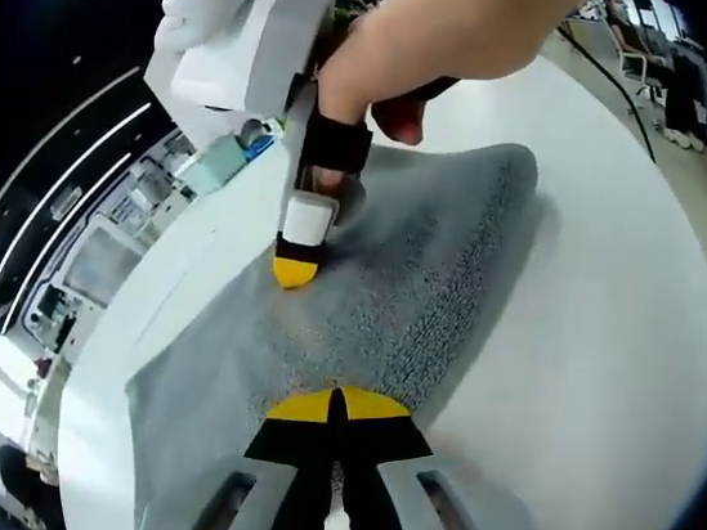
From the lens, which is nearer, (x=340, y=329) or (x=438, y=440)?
(x=438, y=440)

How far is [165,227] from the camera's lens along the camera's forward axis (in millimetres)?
2091

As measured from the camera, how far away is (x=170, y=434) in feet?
0.44

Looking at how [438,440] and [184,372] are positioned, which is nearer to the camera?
[438,440]

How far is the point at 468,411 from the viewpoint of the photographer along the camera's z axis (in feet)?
0.29

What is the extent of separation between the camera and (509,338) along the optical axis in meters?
0.10

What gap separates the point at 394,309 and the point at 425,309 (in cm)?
1.6

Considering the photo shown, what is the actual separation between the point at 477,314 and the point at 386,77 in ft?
0.34

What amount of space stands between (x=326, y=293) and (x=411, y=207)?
0.08m

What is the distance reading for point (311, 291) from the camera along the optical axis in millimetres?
171

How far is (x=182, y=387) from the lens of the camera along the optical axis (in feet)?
0.52

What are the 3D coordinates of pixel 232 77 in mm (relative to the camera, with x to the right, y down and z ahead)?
(-44, -70, 76)

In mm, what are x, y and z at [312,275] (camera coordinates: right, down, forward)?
(-25, 7, 164)

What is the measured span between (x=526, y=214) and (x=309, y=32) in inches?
5.79

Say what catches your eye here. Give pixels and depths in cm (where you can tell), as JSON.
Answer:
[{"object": "white table", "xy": [617, 340]}, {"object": "grey towel", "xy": [398, 288], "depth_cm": 14.3}]

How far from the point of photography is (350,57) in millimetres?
74

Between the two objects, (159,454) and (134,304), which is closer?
(159,454)

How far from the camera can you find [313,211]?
0.12m
